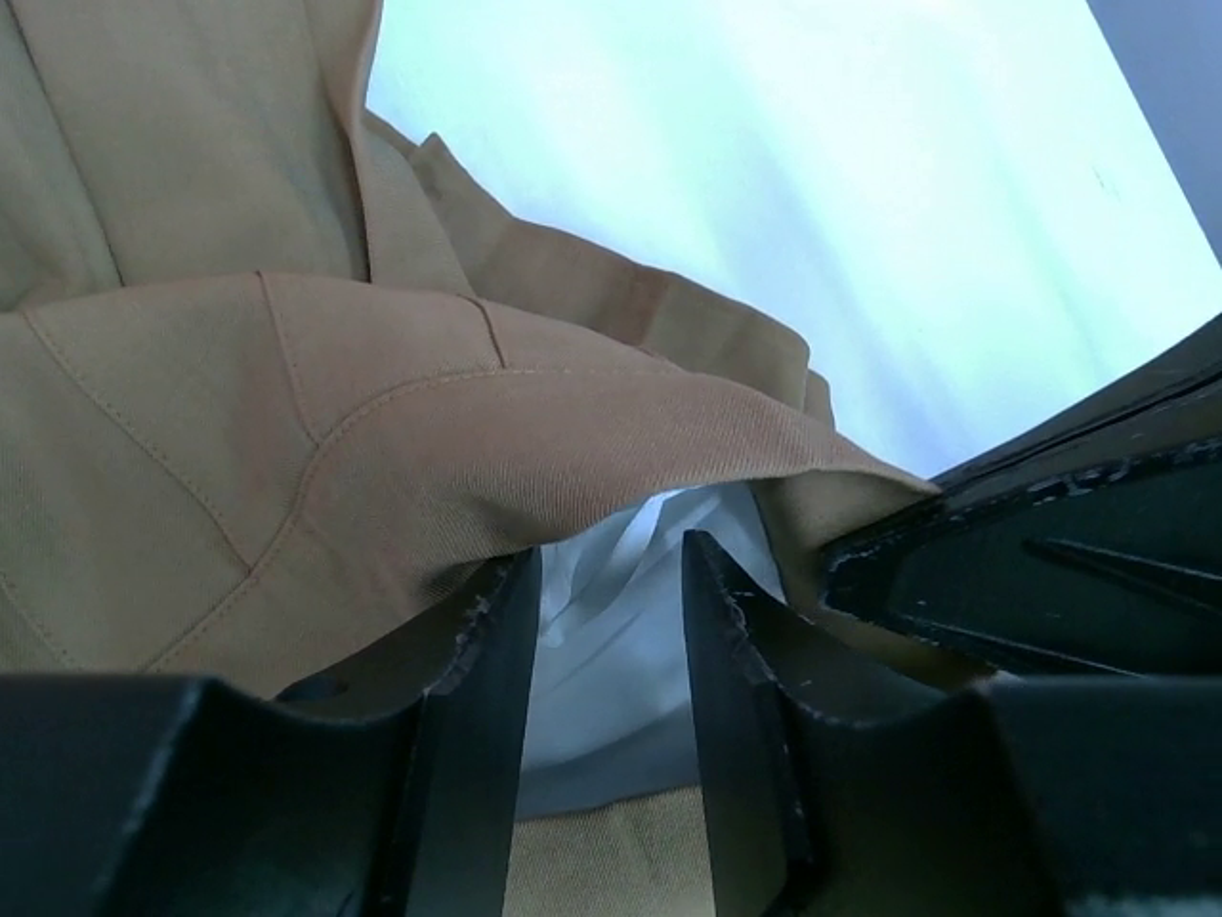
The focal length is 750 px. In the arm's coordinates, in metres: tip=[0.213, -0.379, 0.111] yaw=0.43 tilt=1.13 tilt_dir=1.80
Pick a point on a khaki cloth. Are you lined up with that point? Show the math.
Khaki cloth: pixel (308, 383)
Going straight down, the gripper lands at: (574, 547)
Gap right in the picture ≈ -0.056 m
Gap up in the picture ≈ 0.033 m
Picture right, in the arm's axes = (cos(yaw), sin(yaw)) = (cos(0.43), sin(0.43)) = (0.909, 0.417)
Picture up, in the arm's axes = (-sin(yaw), cos(yaw)) = (-0.417, 0.909)
Move = gap right × picture right + gap up × picture up = -0.056 × (0.909, 0.417) + 0.033 × (-0.417, 0.909) = (-0.065, 0.007) m
Goal = tip + move = (0.213, -0.379) + (-0.065, 0.007) = (0.148, -0.372) m
Distance to move = √((-0.065)² + 0.007²) = 0.065 m
Lined up (within 0.02 m)? 0.065 ≥ 0.02, so no
